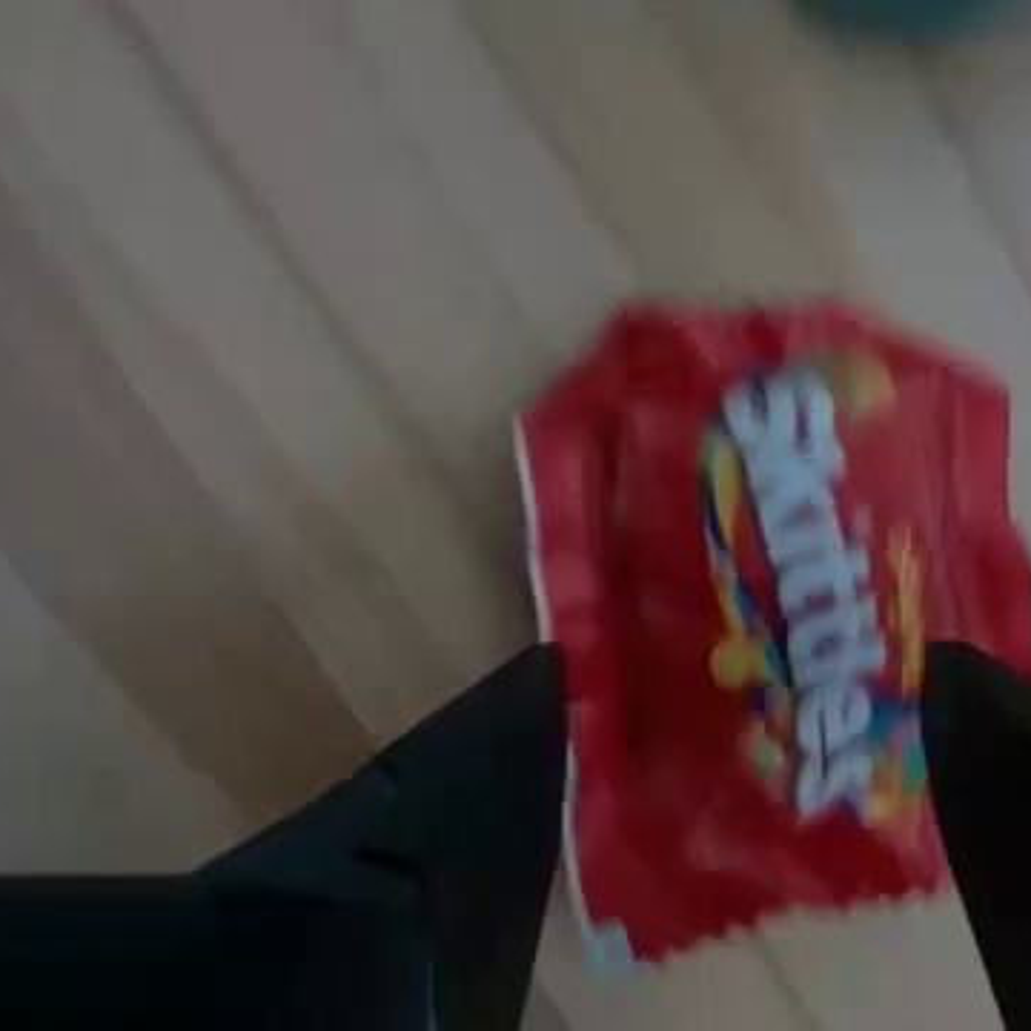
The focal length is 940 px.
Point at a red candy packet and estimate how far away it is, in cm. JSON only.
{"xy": [763, 448], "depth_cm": 11.7}
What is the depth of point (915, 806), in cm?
12.2
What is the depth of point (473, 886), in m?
0.068
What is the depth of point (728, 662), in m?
0.117
